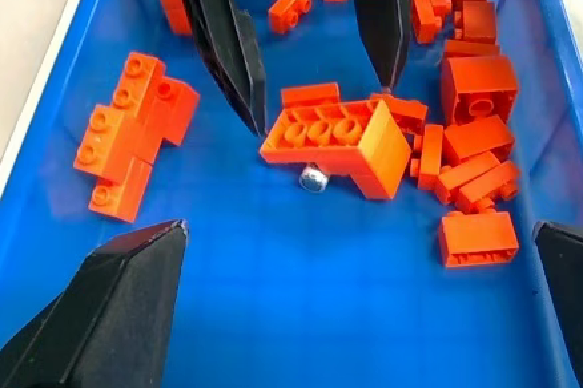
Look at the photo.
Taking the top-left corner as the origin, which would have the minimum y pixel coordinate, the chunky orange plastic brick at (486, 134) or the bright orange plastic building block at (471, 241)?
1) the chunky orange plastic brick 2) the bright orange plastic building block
1
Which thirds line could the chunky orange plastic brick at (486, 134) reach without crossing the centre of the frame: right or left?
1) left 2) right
2
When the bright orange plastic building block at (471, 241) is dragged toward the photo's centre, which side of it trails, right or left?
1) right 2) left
1
